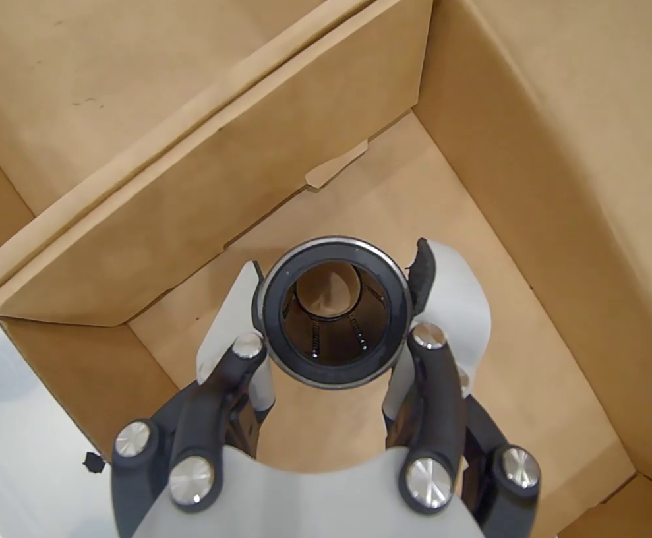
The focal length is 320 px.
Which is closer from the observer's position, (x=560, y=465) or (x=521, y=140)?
(x=521, y=140)

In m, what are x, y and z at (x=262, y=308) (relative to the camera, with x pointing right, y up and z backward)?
(-0.022, -0.013, -0.105)

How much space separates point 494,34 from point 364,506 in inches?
5.53

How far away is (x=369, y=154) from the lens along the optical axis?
0.561ft

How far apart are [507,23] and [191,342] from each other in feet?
0.668

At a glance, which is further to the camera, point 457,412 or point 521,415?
point 521,415

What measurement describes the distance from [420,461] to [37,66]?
25.5cm

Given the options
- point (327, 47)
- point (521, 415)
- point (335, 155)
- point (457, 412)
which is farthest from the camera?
point (521, 415)

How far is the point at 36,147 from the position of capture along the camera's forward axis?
0.165 m

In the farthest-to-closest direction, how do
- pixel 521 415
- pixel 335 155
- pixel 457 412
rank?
1. pixel 521 415
2. pixel 335 155
3. pixel 457 412

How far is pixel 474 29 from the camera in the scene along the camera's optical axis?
0.104m

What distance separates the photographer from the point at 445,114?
145mm

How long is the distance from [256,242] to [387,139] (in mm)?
92

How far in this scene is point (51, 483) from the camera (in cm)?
18.7

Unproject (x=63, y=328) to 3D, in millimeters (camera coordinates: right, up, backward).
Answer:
(-120, -27, -139)

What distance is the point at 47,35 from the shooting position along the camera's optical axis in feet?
0.522

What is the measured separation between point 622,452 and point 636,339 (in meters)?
0.131

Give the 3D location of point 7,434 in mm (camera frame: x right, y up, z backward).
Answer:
(-200, -104, -183)

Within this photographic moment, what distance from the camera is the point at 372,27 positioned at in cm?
10.5

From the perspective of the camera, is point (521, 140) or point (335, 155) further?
point (335, 155)

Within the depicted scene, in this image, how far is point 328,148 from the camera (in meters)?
0.147

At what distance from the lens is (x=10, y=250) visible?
0.104 meters
